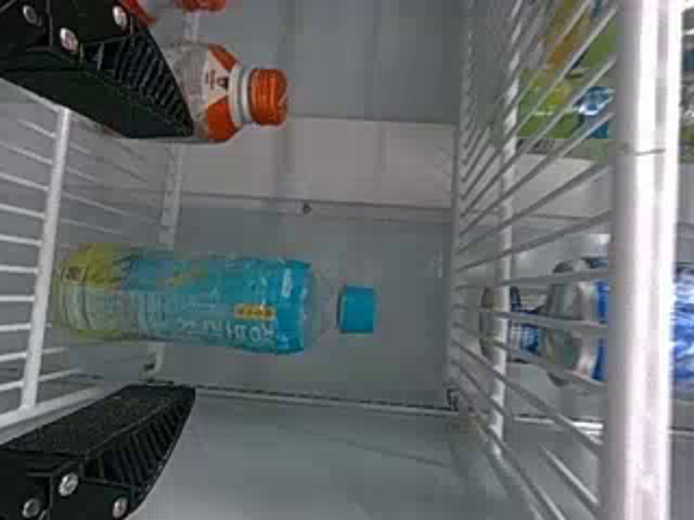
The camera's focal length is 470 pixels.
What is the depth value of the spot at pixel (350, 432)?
Its depth is about 0.347 m.
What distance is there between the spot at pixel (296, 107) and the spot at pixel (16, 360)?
About 0.329 m, straight-line.
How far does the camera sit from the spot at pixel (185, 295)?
0.294 m or so.
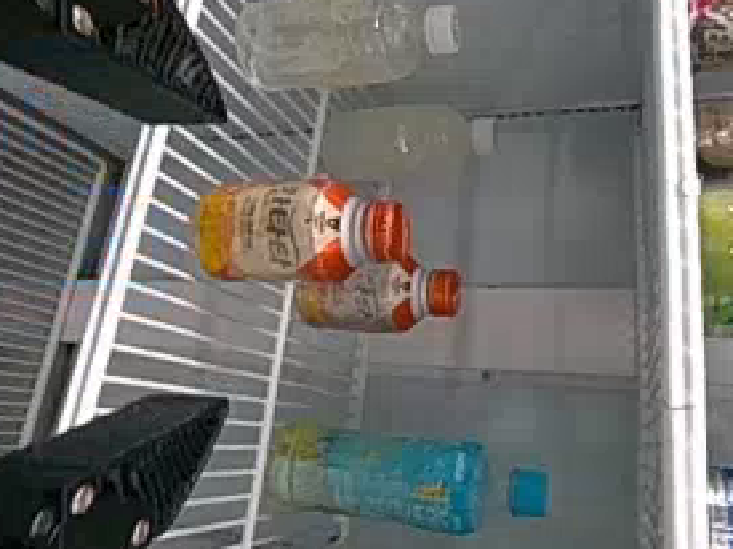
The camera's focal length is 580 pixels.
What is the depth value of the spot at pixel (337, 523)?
Its depth is about 0.572 m.
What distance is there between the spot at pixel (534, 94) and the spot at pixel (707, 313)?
About 0.307 m, straight-line.
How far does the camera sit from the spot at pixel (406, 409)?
0.604 m or so.
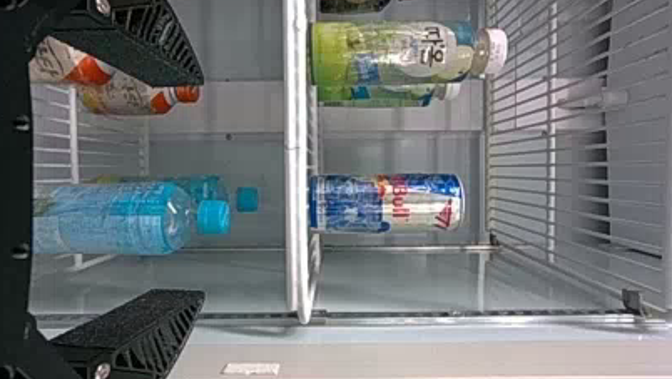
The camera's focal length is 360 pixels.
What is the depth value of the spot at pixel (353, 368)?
Its depth is about 0.231 m.
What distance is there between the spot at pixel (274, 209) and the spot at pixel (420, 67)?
About 0.373 m, straight-line.
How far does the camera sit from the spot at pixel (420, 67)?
0.316 m or so.
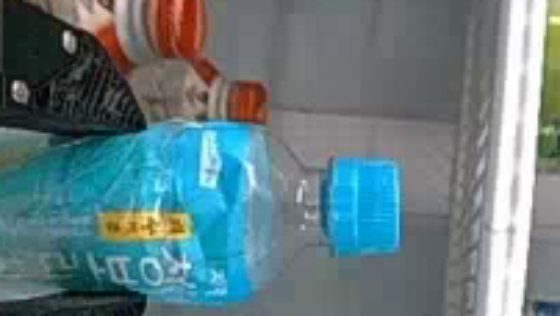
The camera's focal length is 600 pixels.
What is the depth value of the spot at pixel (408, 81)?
Its depth is about 0.564 m.
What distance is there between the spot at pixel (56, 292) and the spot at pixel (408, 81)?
About 0.434 m, straight-line.
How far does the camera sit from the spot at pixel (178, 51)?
0.302 m or so.
